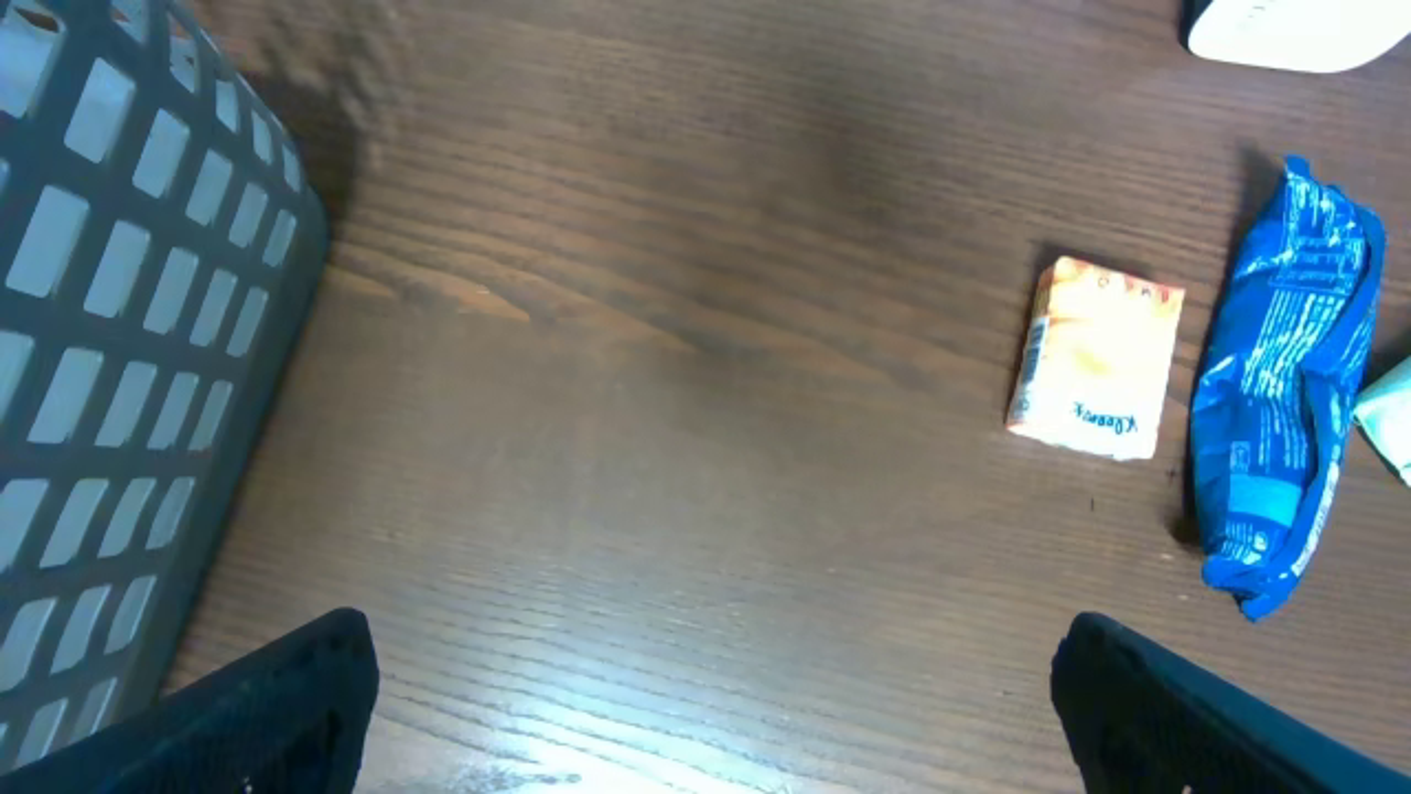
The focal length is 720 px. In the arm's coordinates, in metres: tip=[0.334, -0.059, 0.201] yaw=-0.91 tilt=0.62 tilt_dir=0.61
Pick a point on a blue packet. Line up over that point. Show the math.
Blue packet: pixel (1290, 338)
Going straight down, the gripper lands at: (691, 562)
Offset right in the picture ≈ 0.252 m
Offset up in the picture ≈ 0.096 m
Picture right, in the arm's axes = (cos(yaw), sin(yaw)) = (cos(-0.91), sin(-0.91)) = (0.614, -0.790)
Picture up, in the arm's axes = (-sin(yaw), cos(yaw)) = (0.790, 0.614)
Move = offset right · picture right + offset up · picture up = 0.252 · (0.614, -0.790) + 0.096 · (0.790, 0.614) = (0.231, -0.140) m
Goal = tip + move = (0.334, -0.059) + (0.231, -0.140) = (0.565, -0.199) m
Length of the move = √(0.231² + (-0.140)²) = 0.270 m
Lined up to begin with (within 0.02 m)? 0.270 ≥ 0.02, so no
